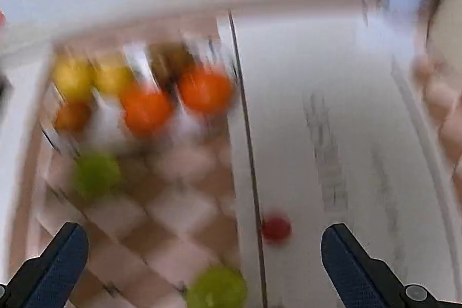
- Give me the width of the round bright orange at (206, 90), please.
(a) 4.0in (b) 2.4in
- (b)
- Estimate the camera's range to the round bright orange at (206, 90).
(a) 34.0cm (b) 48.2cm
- (a)
